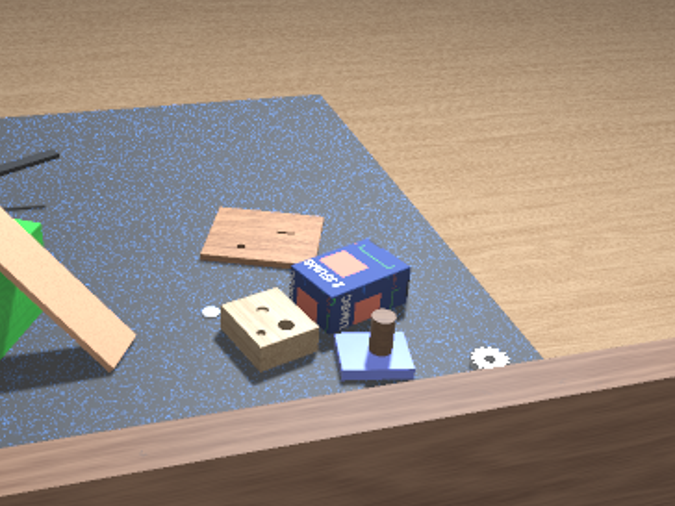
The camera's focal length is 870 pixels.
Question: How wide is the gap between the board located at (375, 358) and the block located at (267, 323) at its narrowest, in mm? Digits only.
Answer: 17

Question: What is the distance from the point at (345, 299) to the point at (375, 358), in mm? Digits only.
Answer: 72

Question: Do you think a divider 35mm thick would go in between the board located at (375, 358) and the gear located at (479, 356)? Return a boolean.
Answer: True

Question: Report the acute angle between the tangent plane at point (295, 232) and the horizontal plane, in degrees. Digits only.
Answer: 0

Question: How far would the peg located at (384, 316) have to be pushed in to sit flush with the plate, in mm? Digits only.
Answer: 40

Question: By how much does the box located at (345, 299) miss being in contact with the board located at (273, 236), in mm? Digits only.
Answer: 33

